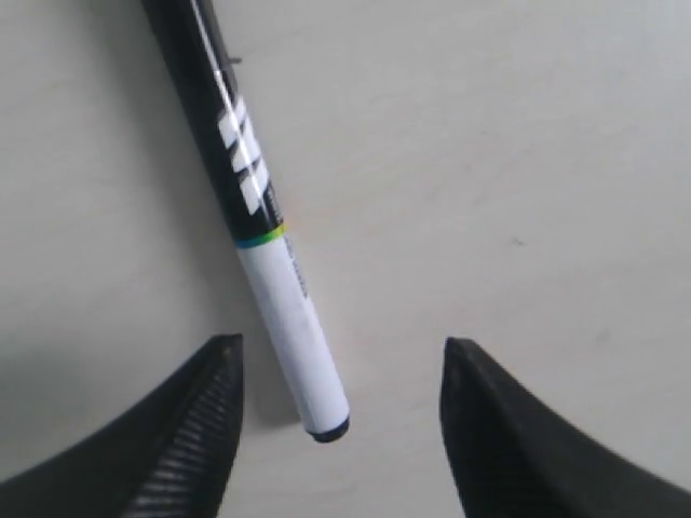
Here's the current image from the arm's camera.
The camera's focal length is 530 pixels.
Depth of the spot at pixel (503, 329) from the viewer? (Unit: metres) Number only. 0.178
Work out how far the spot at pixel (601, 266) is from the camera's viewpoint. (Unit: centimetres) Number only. 17.7
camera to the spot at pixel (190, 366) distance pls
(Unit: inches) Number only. 3.9
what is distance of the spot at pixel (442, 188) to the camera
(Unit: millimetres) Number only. 158
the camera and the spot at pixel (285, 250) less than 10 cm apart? no
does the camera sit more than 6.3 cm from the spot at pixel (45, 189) yes
